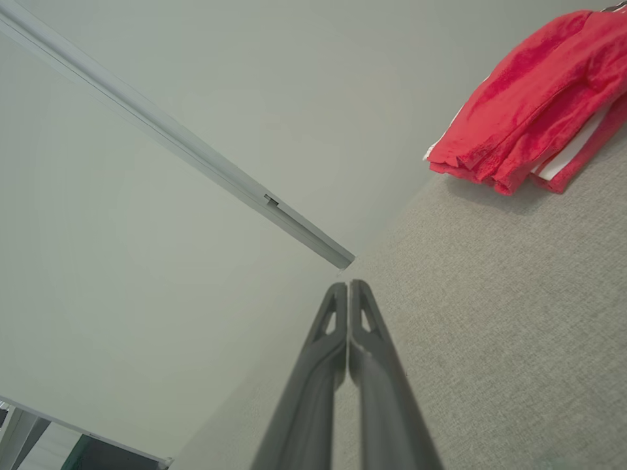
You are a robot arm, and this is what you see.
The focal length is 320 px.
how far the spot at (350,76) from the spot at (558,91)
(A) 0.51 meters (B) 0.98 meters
(A) 0.51 meters
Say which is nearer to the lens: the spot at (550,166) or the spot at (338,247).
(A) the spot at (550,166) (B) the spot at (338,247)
(A) the spot at (550,166)
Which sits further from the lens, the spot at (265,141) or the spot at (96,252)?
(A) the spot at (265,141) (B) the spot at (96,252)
(B) the spot at (96,252)
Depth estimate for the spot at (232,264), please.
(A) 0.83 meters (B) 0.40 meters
(A) 0.83 meters
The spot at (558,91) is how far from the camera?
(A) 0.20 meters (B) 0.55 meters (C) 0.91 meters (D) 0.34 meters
(A) 0.20 meters
